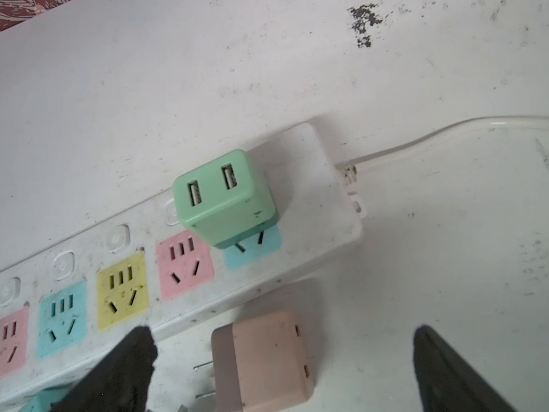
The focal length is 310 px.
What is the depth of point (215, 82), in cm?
28.3
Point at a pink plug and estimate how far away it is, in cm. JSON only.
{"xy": [261, 363], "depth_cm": 15.7}
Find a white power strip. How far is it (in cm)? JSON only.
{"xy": [301, 158], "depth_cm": 19.3}
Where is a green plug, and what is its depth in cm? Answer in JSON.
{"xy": [223, 198], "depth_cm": 14.3}
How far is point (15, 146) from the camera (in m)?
0.321
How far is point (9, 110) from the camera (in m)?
0.351
